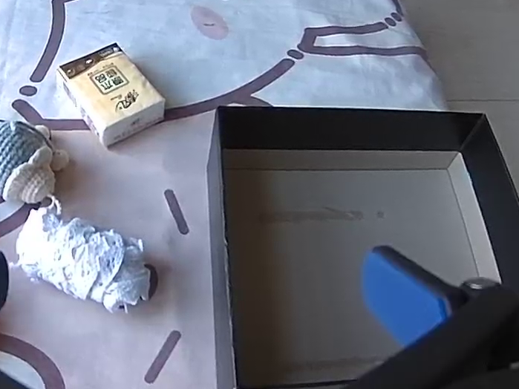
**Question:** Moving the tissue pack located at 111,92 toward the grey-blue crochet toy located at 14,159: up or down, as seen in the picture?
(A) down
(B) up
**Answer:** A

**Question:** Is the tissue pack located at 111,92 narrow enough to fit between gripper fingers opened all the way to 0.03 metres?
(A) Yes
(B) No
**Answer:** B

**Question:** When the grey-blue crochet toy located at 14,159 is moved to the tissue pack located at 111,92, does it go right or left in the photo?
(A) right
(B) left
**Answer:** A

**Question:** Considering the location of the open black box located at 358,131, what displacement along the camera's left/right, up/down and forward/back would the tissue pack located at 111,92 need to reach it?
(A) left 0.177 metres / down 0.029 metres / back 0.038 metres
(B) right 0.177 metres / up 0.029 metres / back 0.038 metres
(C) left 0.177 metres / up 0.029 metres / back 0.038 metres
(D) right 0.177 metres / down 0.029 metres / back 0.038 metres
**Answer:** D

